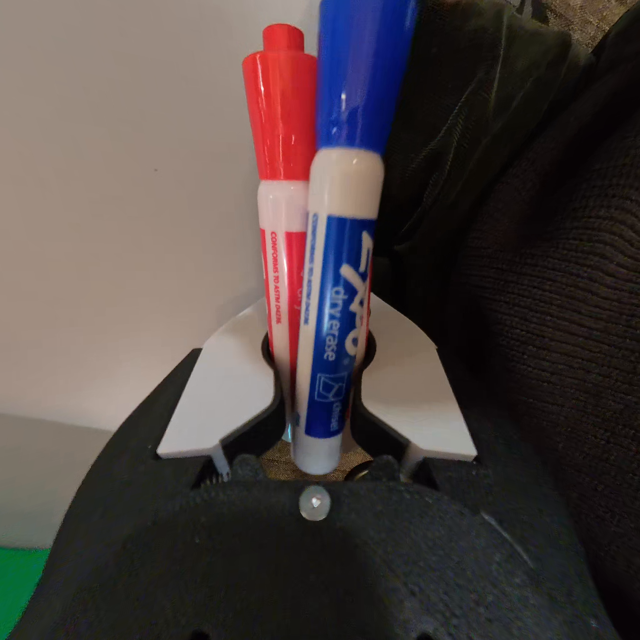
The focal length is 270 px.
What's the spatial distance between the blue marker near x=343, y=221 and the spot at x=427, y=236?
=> The blue marker near x=343, y=221 and the spot at x=427, y=236 are 19.5 centimeters apart.
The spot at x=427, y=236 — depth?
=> Looking through the camera, the spot at x=427, y=236 is about 22.7 centimeters away.
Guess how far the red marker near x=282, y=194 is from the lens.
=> By my estimate, the red marker near x=282, y=194 is 6.7 centimeters from the camera.
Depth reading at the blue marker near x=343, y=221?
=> Seen from the camera, the blue marker near x=343, y=221 lies at a depth of 5.9 centimeters.
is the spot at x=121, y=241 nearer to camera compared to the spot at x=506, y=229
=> yes
